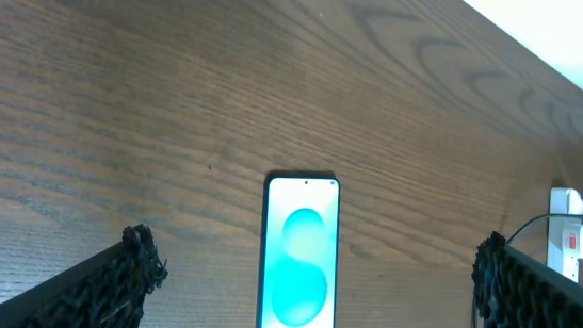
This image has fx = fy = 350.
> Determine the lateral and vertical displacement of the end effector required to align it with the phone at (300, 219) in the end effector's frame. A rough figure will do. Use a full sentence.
To center the phone at (300, 219) on the tool axis, the gripper moves 1 cm to the left and 13 cm down.
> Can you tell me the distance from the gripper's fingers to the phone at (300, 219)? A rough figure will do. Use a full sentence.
The Euclidean distance from the gripper fingertips to the phone is 21 cm.
